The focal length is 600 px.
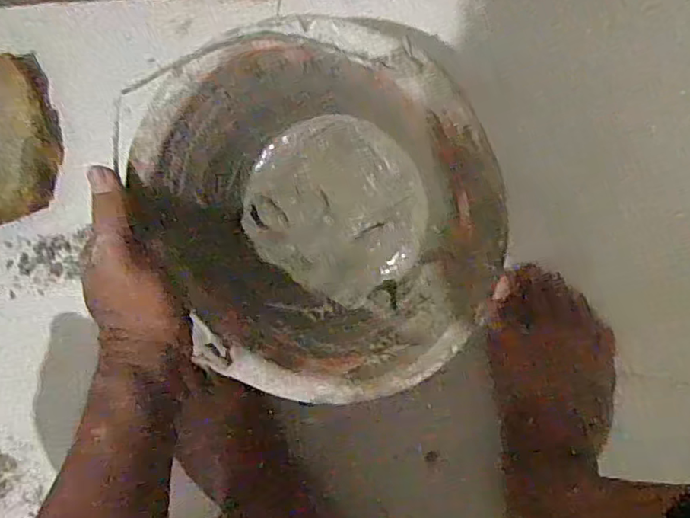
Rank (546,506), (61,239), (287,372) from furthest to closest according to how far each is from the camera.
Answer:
(61,239)
(546,506)
(287,372)

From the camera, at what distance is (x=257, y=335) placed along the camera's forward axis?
43.7 cm

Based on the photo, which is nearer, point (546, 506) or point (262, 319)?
point (262, 319)

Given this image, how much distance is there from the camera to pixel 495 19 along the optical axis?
0.532 meters

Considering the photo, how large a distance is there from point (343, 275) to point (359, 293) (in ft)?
0.071

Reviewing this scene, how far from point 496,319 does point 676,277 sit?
17.0 centimetres

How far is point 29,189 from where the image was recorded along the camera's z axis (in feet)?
1.830

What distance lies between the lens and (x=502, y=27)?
53.4 cm

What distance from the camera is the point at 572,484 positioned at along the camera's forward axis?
507 mm

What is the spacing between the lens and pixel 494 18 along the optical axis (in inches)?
20.92

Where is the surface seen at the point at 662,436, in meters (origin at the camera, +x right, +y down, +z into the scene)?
(0.275, 0.153, 0.536)

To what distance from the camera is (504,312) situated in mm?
531

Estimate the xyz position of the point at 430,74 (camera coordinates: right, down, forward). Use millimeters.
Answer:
(52, -114, 375)

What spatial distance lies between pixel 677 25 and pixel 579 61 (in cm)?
7.8

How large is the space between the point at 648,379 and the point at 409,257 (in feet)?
0.799

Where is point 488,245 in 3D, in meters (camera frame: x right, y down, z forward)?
(0.092, -0.009, 0.393)

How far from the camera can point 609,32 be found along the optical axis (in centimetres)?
53.2

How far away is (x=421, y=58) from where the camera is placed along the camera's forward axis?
37.4 cm

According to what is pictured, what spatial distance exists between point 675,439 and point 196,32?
22.16 inches

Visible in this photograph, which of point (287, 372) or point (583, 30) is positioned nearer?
point (287, 372)

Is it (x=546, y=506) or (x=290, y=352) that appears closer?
(x=290, y=352)

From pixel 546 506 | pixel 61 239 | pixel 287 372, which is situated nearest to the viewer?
pixel 287 372

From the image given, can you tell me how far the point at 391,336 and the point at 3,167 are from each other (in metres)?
0.397
